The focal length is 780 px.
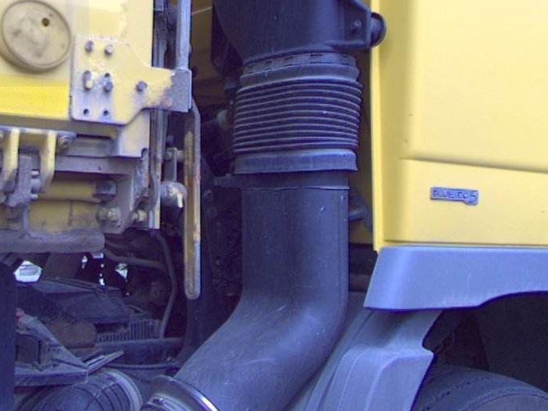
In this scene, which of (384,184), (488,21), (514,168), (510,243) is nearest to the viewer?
(384,184)

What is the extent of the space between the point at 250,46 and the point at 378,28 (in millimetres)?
334

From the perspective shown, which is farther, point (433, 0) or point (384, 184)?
point (433, 0)

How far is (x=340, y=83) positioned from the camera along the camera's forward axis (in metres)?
1.64

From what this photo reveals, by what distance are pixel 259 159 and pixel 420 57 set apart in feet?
1.19

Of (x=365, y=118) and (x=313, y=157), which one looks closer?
(x=313, y=157)

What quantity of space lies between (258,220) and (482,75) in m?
0.53

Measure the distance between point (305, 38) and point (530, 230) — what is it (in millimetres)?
772

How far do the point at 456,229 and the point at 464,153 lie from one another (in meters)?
0.16

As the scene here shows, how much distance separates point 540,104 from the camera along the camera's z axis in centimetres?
192

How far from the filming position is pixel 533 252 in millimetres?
1962

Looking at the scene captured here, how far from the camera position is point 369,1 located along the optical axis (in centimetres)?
171

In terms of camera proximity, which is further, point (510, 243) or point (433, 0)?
point (510, 243)

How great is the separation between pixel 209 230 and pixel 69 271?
1.30 meters

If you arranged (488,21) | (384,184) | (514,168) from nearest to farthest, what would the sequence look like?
1. (384,184)
2. (488,21)
3. (514,168)

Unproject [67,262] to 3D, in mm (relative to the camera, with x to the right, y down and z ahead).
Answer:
(-830, 224, 3089)

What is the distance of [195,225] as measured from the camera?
2.15 m

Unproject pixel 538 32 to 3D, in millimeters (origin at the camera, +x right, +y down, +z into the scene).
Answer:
(573, -374, 1917)

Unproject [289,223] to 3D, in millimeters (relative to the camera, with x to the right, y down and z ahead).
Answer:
(30, 38, 1778)

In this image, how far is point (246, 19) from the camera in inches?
70.8

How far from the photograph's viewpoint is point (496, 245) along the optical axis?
1.88 metres

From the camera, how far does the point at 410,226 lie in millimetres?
1786

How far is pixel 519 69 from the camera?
182 centimetres
